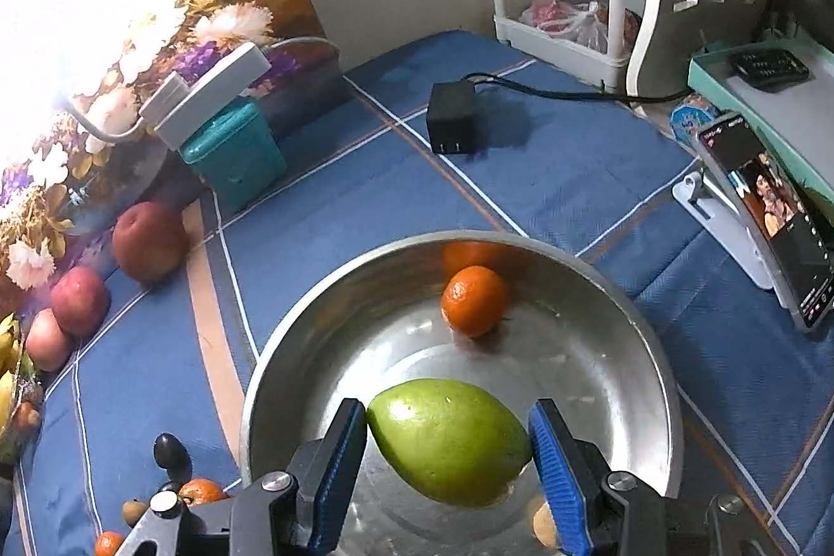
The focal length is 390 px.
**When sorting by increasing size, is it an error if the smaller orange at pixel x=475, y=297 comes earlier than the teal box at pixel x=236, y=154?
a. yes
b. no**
b.

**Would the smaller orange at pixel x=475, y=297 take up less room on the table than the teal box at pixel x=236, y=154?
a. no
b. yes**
b.

